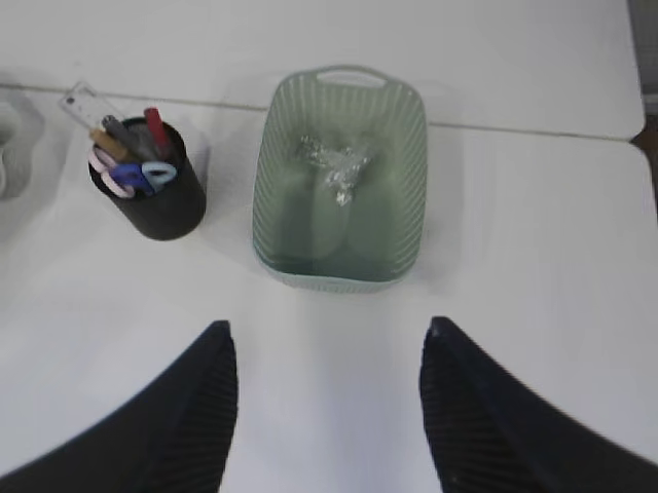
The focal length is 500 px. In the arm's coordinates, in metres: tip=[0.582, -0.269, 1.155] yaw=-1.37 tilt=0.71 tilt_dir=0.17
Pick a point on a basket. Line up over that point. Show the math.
Basket: pixel (268, 205)
Where the gripper would land: (310, 362)
Offset right in the picture: about -0.040 m
Offset up in the picture: about 0.146 m
Picture right, in the arm's axes = (cos(yaw), sin(yaw)) = (cos(-1.37), sin(-1.37)) = (0.199, -0.980)
Picture up, in the arm's axes = (-sin(yaw), cos(yaw)) = (0.980, 0.199)
Move = offset right * picture right + offset up * picture up = -0.040 * (0.199, -0.980) + 0.146 * (0.980, 0.199) = (0.135, 0.068) m
Goal = tip + move = (0.582, -0.269) + (0.135, 0.068) = (0.717, -0.201) m
Distance to move = sqrt(0.135^2 + 0.068^2) = 0.151 m
Lined up before moving (within 0.02 m)? 0.151 >= 0.02, so no
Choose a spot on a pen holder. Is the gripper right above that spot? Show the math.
Pen holder: pixel (153, 205)
Where the gripper would land: (310, 362)
Offset right in the picture: about -0.135 m
Offset up in the picture: about 0.133 m
Picture right, in the arm's axes = (cos(yaw), sin(yaw)) = (cos(-1.37), sin(-1.37)) = (0.199, -0.980)
Picture up, in the arm's axes = (-sin(yaw), cos(yaw)) = (0.980, 0.199)
Move = offset right * picture right + offset up * picture up = -0.135 * (0.199, -0.980) + 0.133 * (0.980, 0.199) = (0.103, 0.159) m
Goal = tip + move = (0.582, -0.269) + (0.103, 0.159) = (0.685, -0.110) m
Distance to move = sqrt(0.103^2 + 0.159^2) = 0.189 m
Lined up (within 0.02 m)? 0.189 >= 0.02, so no
